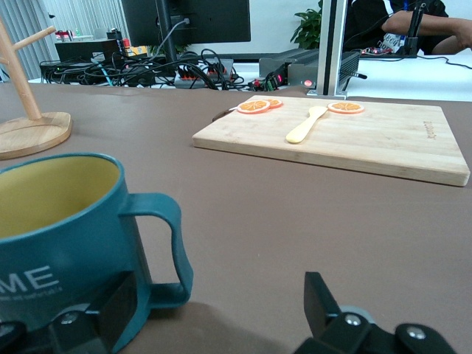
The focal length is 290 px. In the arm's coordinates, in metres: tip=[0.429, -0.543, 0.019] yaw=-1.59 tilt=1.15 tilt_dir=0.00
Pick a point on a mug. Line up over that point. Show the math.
Mug: at (69, 232)
Going straight down, the gripper lands at: (224, 318)
Gap right in the image ~ -0.053 m
Gap up in the image ~ -0.024 m, after correcting for the viewing angle (in raw pixels, the point is above the landing spot)
Image right, in the arm's axes = (cos(yaw), sin(yaw)) = (cos(-1.59), sin(-1.59)) = (-0.019, -1.000)
Image up, in the arm's axes = (-sin(yaw), cos(yaw)) = (1.000, -0.019)
Move = gap right * image right + gap up * image up = -0.053 * (-0.019, -1.000) + (-0.024) * (1.000, -0.019) = (-0.023, 0.053) m
Target = tip + move = (0.429, -0.543) + (-0.023, 0.053) = (0.406, -0.490) m
Length of the move = sqrt((-0.023)**2 + 0.053**2) = 0.058 m
Lined up before moving (within 0.02 m)? 0.058 >= 0.02, so no
